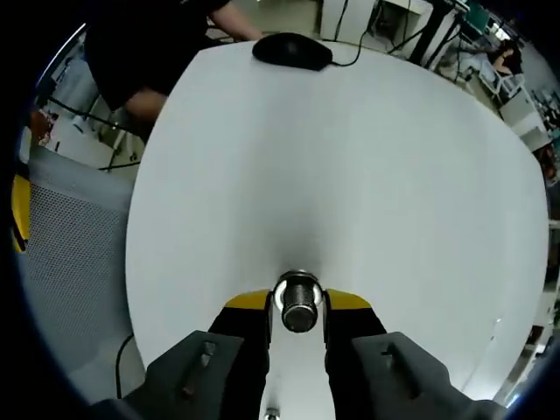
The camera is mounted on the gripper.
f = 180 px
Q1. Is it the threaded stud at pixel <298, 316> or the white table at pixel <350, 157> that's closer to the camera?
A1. the threaded stud

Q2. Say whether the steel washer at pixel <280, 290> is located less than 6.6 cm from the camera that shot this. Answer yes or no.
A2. no

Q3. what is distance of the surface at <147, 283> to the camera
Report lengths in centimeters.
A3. 15.2 cm

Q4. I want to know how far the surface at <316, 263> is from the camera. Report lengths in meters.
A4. 0.153 m

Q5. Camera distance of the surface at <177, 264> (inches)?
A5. 6.1 in

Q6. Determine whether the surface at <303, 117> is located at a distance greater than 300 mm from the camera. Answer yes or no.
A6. no

